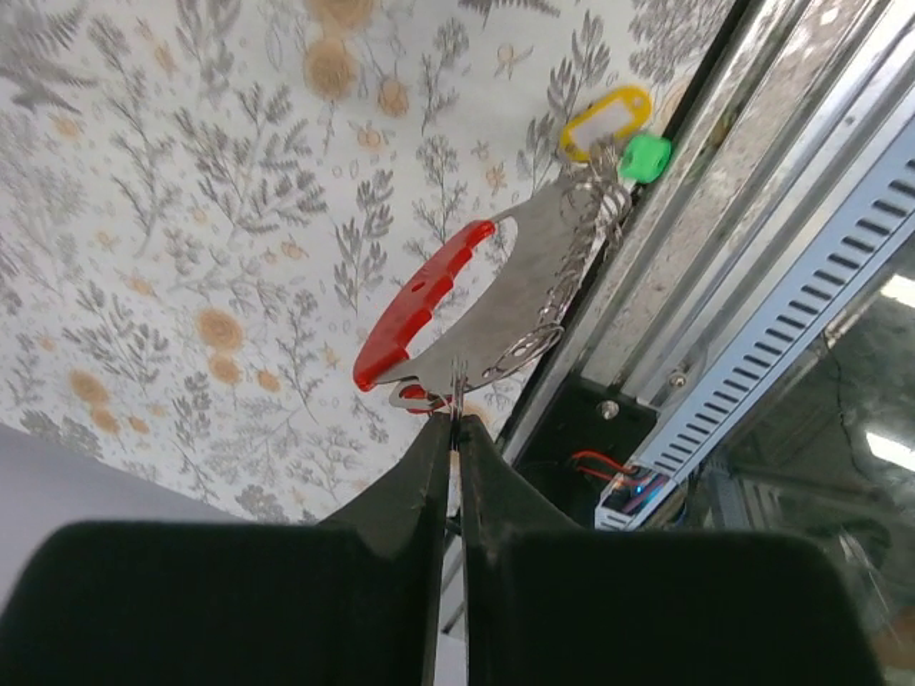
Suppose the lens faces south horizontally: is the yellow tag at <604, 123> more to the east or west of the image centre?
west

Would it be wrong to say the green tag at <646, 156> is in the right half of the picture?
no

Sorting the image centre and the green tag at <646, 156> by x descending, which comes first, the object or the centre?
the object

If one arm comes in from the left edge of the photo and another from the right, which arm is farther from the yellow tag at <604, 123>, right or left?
left

